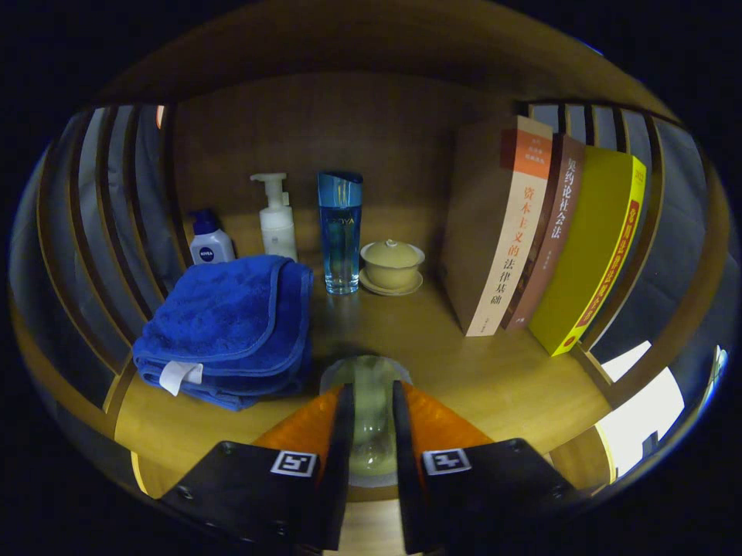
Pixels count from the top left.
Prompt: The small blue-capped bottle at [341, 184] wider than 3 centimetres? Yes or no?
Response: yes

Prompt: what's the camera-frame offset from the white pump bottle at [275, 215] to the small blue-capped bottle at [341, 184] (left/right, up/down, forward/back)? Answer in cm. Positive means right and down and forward.
Response: (8.8, -2.4, -3.8)

